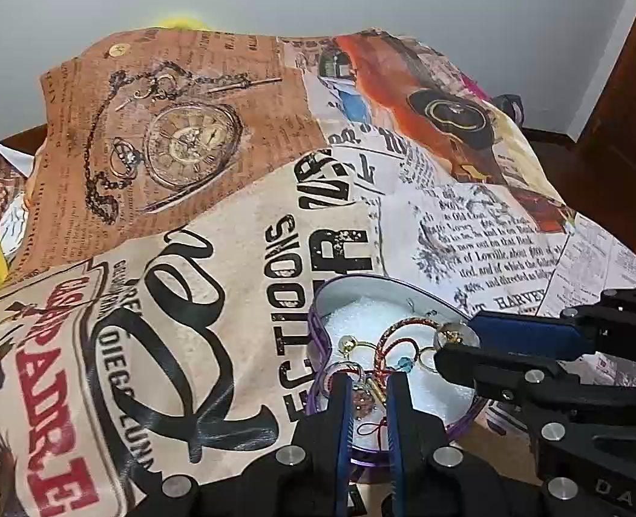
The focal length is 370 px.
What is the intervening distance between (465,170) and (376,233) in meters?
0.345

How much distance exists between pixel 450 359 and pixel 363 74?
1.969ft

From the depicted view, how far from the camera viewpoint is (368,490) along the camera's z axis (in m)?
0.137

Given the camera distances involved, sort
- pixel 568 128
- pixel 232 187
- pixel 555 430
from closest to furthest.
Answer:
pixel 555 430
pixel 232 187
pixel 568 128

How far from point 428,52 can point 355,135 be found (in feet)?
1.358

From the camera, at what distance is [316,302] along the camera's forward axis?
187mm

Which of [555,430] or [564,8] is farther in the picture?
[564,8]

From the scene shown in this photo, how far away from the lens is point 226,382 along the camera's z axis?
6.95 inches

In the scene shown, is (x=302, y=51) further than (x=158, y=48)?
Yes

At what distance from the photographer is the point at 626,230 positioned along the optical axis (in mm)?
1413

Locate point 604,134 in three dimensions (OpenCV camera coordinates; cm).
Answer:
(151.8, -73.1, 150.8)

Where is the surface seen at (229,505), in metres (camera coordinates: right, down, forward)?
(-0.021, 0.051, 0.064)

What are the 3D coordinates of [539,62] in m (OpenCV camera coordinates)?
(1.031, -1.000, 1.405)

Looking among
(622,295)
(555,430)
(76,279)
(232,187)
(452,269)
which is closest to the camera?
(555,430)

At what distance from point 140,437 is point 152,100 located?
16.40 inches

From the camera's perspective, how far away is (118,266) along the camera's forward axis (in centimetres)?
31.4

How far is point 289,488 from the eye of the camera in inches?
2.70

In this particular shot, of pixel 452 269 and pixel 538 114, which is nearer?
pixel 452 269

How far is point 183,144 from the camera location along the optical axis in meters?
0.433

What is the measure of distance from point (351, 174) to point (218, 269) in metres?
0.133

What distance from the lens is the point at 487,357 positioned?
0.125 meters

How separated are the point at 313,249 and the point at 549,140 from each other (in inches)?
85.56

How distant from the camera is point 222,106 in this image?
0.451 meters
